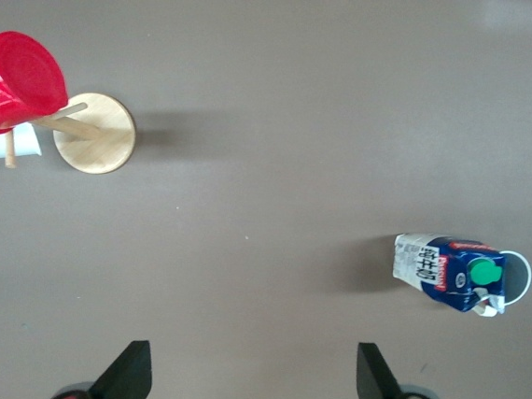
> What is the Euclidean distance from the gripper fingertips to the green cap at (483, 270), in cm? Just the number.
36.6
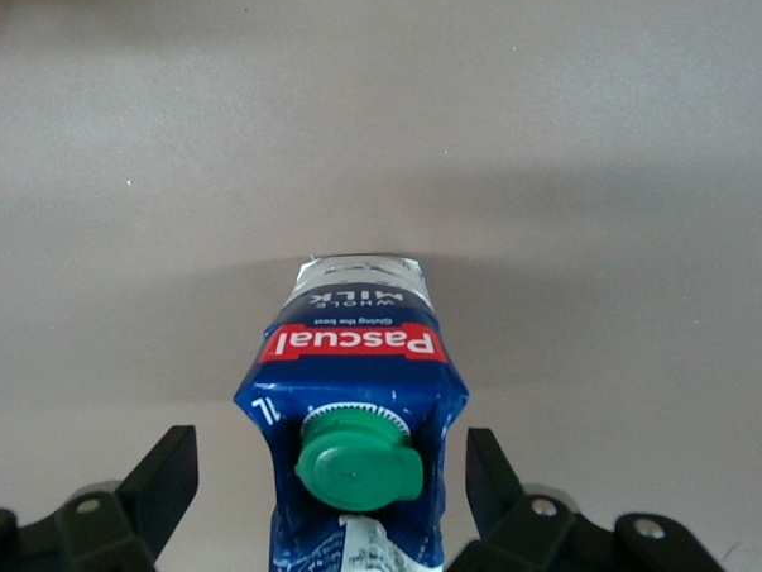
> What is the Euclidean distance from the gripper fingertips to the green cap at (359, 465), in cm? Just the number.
3.9
